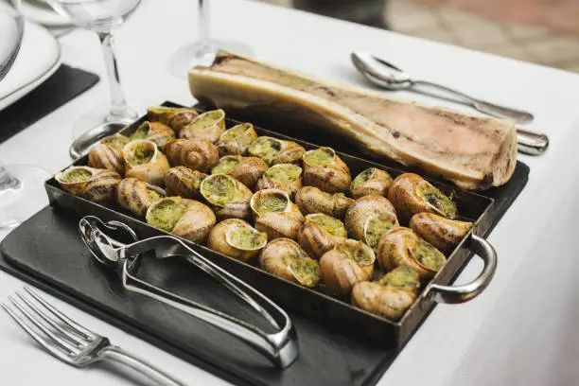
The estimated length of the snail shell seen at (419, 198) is 0.043 m.
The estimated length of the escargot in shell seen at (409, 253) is 0.039 m.
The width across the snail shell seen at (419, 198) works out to 0.029 m.
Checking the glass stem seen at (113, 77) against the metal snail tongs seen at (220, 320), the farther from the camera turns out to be the glass stem.
